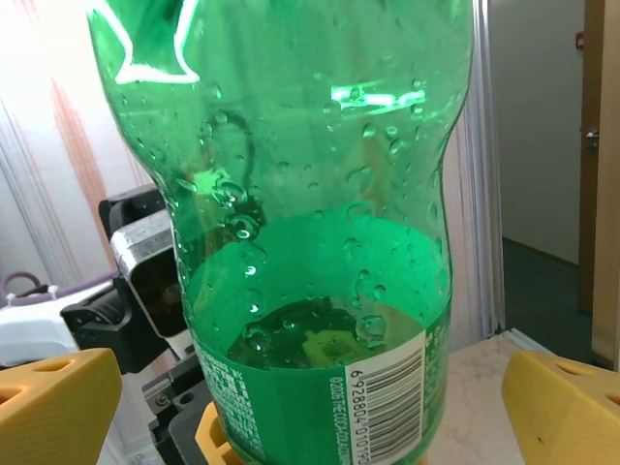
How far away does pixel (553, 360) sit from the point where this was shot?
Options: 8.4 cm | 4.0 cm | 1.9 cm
8.4 cm
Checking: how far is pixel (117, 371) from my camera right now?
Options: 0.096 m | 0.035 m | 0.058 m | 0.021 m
0.096 m
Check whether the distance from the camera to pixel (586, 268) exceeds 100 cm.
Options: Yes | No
Yes
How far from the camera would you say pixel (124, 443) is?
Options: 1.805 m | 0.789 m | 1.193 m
0.789 m
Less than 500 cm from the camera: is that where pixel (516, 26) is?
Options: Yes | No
Yes
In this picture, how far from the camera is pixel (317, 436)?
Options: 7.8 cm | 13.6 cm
7.8 cm
